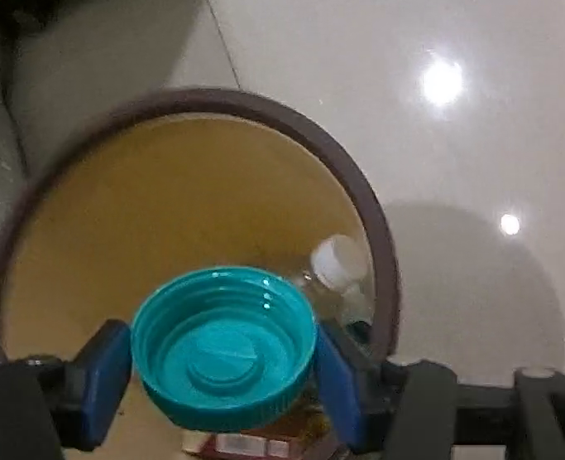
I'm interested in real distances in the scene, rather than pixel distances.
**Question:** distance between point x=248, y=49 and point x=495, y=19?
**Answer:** 276 mm.

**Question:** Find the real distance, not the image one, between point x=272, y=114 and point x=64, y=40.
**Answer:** 534 mm.

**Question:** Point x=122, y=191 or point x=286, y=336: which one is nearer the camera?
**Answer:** Point x=286, y=336.

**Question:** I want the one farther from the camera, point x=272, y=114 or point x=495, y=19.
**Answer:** Point x=495, y=19.

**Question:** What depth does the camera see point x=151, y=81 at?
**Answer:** 689 mm.

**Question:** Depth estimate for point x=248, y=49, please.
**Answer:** 667 mm.

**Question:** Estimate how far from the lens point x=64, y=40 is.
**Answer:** 747 mm.

